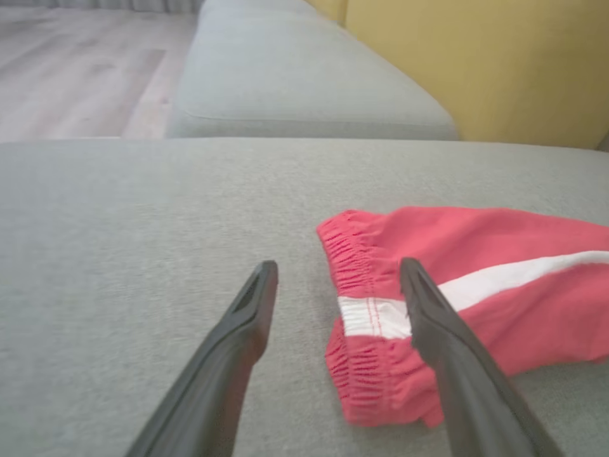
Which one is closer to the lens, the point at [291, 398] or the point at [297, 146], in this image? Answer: The point at [291, 398]
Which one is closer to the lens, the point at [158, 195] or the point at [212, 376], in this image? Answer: The point at [212, 376]
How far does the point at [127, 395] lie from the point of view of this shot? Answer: 15 cm
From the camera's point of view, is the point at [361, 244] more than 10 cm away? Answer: Yes
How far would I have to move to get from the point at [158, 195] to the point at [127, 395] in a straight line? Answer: 17 cm
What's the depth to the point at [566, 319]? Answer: 14 cm
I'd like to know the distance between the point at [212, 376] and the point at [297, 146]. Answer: 33 cm
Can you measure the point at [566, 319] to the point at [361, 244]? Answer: 11 cm
